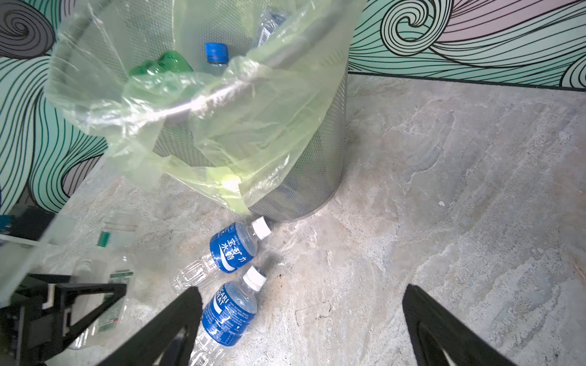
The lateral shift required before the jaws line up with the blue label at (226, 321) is 9.4 centimetres to the left.
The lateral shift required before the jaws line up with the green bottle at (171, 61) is 13.9 centimetres to the left.
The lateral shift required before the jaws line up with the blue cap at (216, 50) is 11.3 centimetres to the left.
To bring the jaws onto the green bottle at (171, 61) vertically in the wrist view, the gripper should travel 9.4 centimetres up.
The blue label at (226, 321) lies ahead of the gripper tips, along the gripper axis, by 10.2 centimetres.
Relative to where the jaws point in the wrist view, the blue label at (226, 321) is 18.7 centimetres down.
